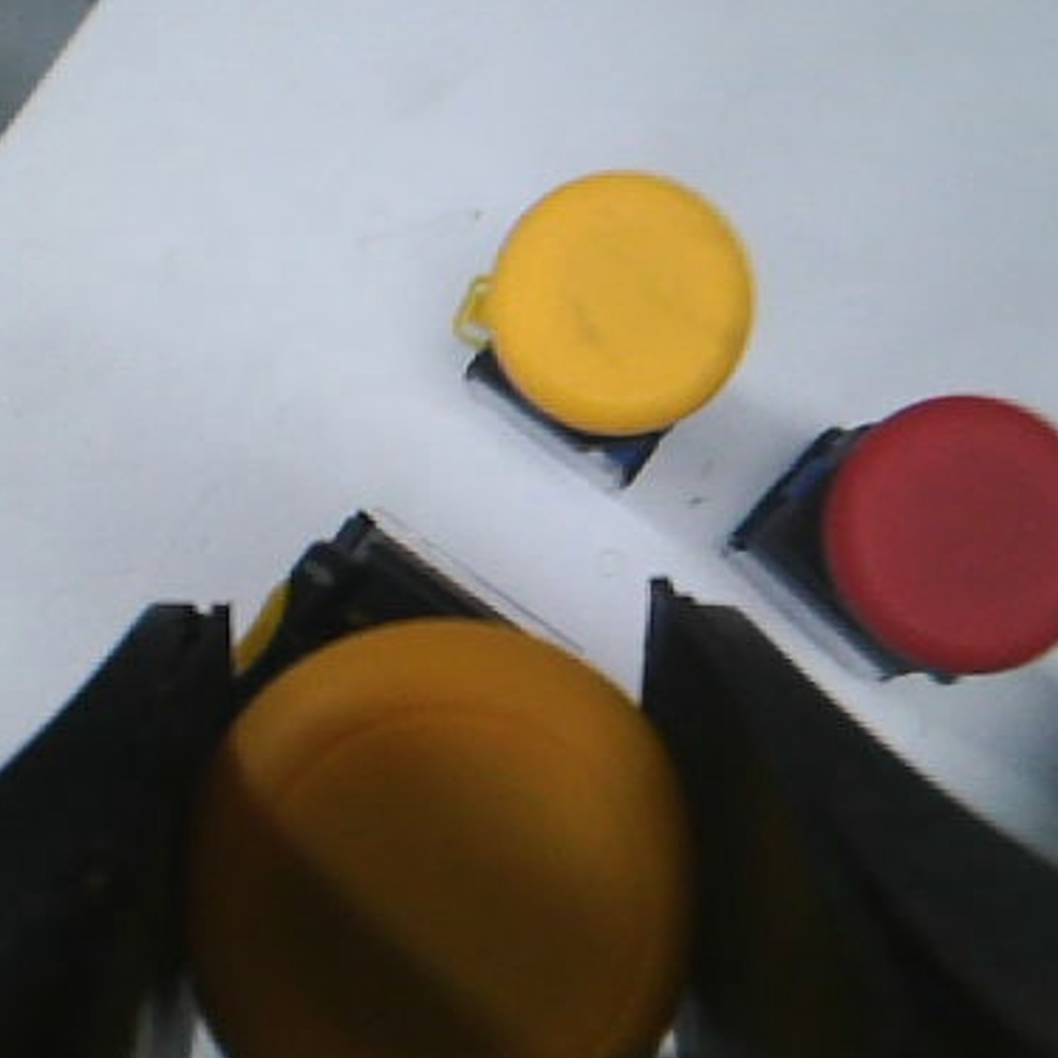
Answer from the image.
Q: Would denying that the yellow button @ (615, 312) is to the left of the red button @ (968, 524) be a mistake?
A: Yes.
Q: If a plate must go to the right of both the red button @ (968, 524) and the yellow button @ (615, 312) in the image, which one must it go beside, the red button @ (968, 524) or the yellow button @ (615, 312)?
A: The red button.
